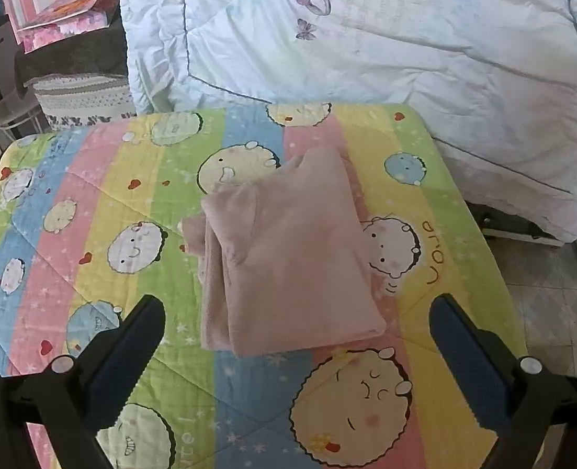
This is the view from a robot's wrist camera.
- Who's farther from the camera here, pixel x=344, y=437 or pixel x=200, y=287?
- Pixel x=200, y=287.
- Find the distance between pixel x=342, y=393 and pixel x=272, y=306.
- Around 129 mm, point to point.
- What distance separates pixel x=346, y=349 from the camera?
- 362 mm or so.
- Checking: how far is pixel x=272, y=306 from my camera right now?
- 355 mm.
- Can you tell how far pixel x=499, y=316 is from the camera?
- I'd say 368 mm.
- Could you tell me how far apart pixel x=230, y=311 and pixel x=499, y=316 really are?
- roughly 355 mm
